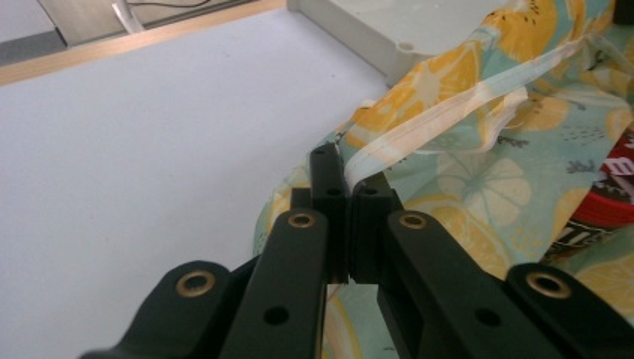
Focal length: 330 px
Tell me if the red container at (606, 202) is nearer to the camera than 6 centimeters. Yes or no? No.
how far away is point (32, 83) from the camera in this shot Maybe 26.2 centimeters.
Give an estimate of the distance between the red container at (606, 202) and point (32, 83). Roughly 38.7 centimeters.
